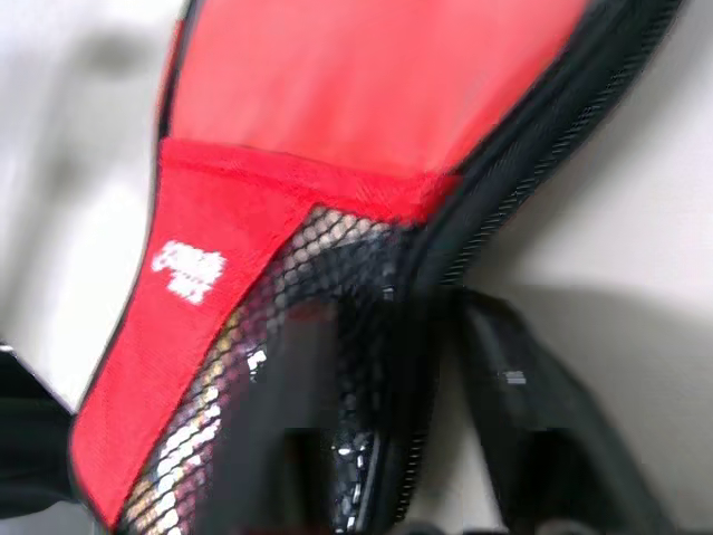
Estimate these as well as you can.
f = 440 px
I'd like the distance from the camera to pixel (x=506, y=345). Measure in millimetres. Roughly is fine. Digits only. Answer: 73
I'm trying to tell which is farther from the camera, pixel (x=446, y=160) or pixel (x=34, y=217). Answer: pixel (x=34, y=217)
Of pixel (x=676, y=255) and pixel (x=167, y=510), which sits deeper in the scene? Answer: pixel (x=167, y=510)
